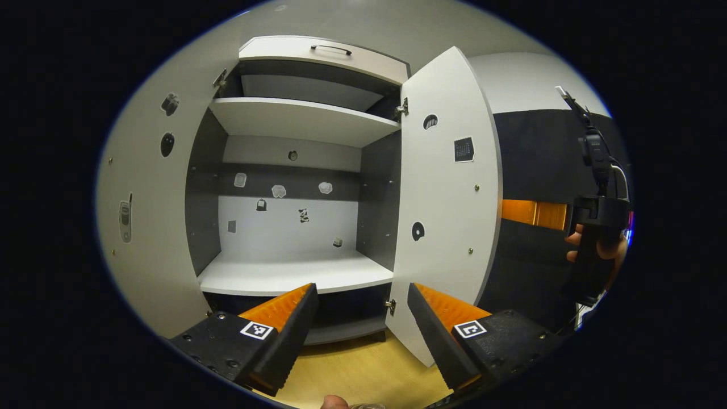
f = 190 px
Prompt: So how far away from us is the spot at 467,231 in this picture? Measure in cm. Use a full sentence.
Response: Relative to the camera, the spot at 467,231 sits at a depth of 24.1 cm.

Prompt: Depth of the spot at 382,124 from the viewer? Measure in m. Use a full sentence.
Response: The spot at 382,124 appears at a camera distance of 0.413 m.

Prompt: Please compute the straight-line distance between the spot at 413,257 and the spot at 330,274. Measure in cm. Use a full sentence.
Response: Measured in 3D, the distance from the spot at 413,257 to the spot at 330,274 is 20.3 cm.

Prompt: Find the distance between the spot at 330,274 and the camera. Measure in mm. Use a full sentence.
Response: From the lens, the spot at 330,274 is about 408 mm away.

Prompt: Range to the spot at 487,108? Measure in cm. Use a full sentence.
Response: The camera sees the spot at 487,108 at a depth of 19.6 cm.

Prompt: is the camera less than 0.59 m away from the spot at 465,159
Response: yes

